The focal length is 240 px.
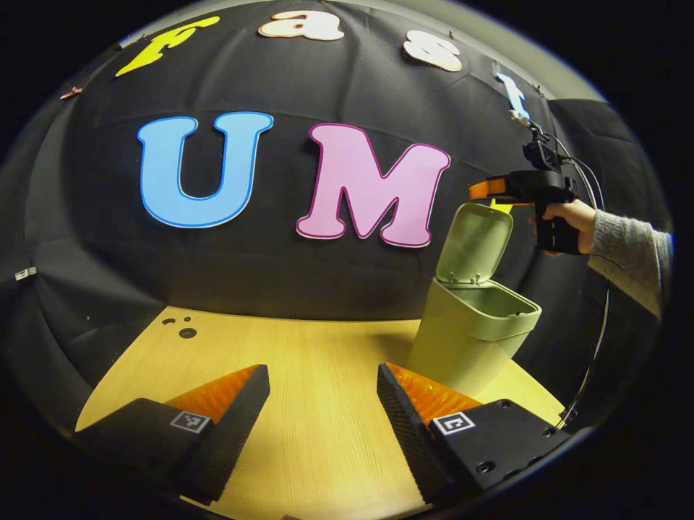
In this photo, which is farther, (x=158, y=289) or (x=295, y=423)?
(x=158, y=289)

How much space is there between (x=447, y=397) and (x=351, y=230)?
0.481 meters

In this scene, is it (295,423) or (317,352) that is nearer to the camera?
(295,423)

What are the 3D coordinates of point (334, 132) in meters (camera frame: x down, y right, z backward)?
(-0.314, -0.019, -0.432)

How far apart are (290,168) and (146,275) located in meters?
0.500

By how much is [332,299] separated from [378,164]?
1.353ft

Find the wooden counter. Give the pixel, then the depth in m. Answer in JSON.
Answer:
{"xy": [319, 347], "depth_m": 0.570}

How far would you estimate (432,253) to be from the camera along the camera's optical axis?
2.030 ft

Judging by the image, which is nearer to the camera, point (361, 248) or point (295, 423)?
point (295, 423)

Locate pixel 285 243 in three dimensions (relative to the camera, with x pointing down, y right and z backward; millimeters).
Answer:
(-45, -141, -521)

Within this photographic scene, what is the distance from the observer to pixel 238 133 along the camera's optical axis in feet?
1.239

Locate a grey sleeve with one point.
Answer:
(630, 253)

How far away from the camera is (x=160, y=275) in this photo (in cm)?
47.4

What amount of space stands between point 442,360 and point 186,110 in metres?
0.805

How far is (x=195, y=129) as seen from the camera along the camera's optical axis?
0.340 m

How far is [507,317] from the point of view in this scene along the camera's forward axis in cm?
29.9

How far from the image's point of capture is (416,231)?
1.896 feet

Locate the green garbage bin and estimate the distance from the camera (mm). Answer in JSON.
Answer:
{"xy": [471, 333], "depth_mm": 320}

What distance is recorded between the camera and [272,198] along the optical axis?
1.525 ft

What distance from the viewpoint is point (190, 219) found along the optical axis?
0.422 meters
